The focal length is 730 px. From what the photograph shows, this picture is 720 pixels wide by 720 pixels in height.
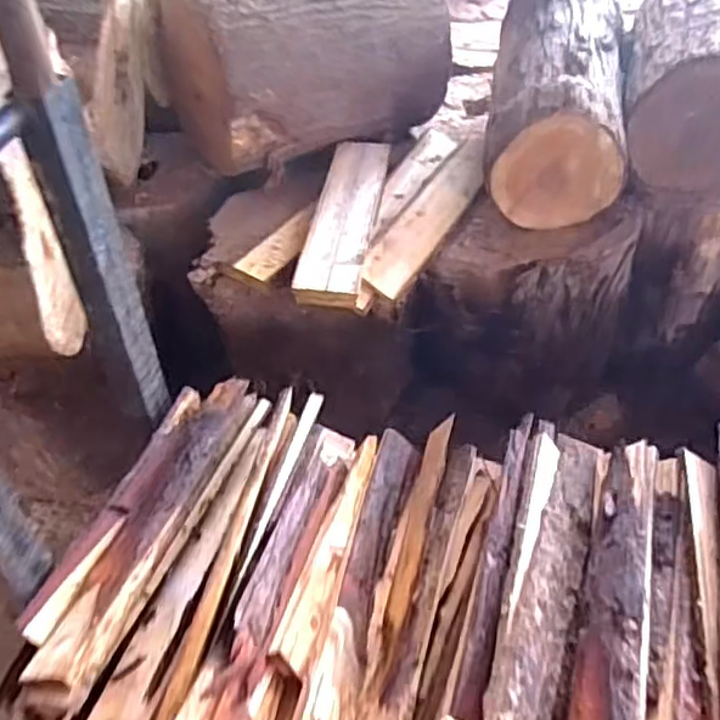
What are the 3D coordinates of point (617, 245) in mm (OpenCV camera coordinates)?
(480, -214, 1369)

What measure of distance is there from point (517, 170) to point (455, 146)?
30.9cm

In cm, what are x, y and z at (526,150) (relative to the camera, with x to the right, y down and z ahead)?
(29.3, -37.0, 129.6)

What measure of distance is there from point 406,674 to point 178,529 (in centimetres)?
33.8

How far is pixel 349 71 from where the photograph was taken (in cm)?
148.1

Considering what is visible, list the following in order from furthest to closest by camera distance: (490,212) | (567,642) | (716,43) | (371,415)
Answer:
(371,415) → (490,212) → (716,43) → (567,642)

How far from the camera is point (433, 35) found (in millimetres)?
1516

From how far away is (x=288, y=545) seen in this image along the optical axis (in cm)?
90.7

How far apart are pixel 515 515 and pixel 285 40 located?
3.233 ft

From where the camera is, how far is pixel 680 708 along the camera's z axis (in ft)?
2.472

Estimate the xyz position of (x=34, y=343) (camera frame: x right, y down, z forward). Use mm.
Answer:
(-507, -26, 1148)

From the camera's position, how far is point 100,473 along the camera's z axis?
4.980 feet

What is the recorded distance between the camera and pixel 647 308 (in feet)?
5.459

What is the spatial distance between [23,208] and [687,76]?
113.7 centimetres

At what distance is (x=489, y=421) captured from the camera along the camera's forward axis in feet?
5.604

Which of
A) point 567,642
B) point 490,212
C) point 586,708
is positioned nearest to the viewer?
point 586,708

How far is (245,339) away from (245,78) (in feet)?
1.611

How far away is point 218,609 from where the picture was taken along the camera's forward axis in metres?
0.848

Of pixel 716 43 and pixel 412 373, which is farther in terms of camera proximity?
pixel 412 373

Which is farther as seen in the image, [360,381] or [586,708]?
[360,381]

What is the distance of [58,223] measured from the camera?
0.880 meters

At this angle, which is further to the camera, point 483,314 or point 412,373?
point 412,373

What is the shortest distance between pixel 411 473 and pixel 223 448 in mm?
283
